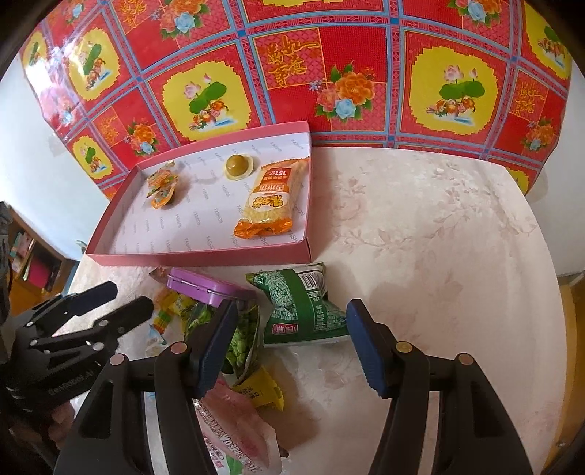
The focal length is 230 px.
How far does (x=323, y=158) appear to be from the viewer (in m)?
0.242

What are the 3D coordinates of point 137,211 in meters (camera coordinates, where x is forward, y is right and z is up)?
(0.257, -0.218, 0.047)

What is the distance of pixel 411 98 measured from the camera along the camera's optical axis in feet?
0.593

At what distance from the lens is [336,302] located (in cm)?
15.3

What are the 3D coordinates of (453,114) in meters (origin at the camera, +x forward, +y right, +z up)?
(0.177, 0.185, 0.151)

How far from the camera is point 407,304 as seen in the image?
14.1 cm

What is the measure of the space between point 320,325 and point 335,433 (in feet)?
0.253

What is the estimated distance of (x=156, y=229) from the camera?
22.8 centimetres

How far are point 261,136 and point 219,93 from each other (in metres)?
0.079

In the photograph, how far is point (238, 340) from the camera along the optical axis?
4.69 inches

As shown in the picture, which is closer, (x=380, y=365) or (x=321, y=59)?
(x=380, y=365)

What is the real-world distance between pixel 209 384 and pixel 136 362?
1.20 inches

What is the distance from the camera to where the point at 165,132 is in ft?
0.830

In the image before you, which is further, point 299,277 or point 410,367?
point 299,277

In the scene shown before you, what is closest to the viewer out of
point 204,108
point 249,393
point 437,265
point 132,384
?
point 132,384

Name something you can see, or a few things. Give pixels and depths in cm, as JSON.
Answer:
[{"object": "pale marble-patterned tabletop", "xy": [438, 227], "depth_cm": 16.7}, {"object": "pink tray", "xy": [205, 257], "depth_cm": 16.8}, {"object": "pink pack", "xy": [241, 430], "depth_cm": 8.1}, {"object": "green pack", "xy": [303, 307], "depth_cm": 11.9}, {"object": "round yellow sweet", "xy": [238, 166], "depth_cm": 23.7}, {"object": "purple tin", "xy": [205, 287], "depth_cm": 12.4}]

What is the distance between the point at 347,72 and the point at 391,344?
23.7 cm

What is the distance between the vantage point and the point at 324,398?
118mm
